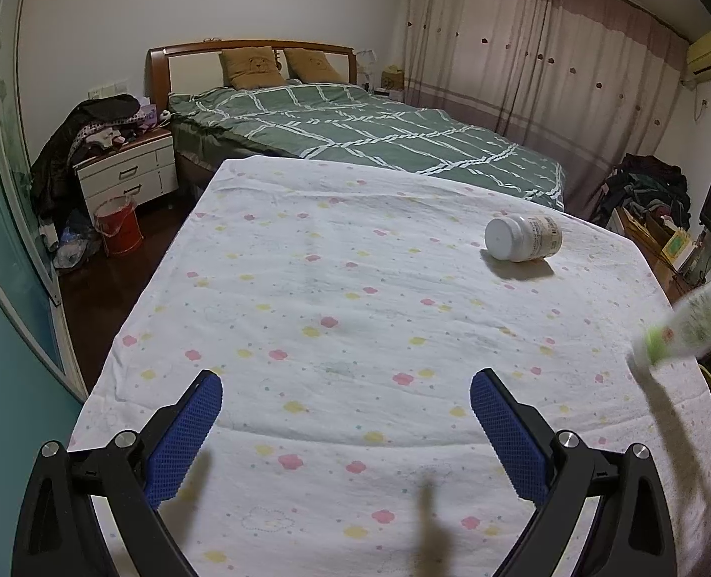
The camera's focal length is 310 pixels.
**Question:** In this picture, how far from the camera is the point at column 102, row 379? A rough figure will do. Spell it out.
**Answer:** one hundred twenty-seven millimetres

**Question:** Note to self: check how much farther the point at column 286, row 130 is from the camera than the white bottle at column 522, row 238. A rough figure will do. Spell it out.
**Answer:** eight hundred fifty-eight millimetres

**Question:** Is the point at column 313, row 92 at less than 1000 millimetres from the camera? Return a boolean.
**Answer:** false

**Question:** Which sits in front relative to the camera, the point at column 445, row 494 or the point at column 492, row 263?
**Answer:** the point at column 445, row 494

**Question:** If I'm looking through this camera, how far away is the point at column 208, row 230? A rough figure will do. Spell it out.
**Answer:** two hundred forty millimetres

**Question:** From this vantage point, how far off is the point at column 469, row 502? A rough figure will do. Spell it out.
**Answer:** one hundred thirteen millimetres

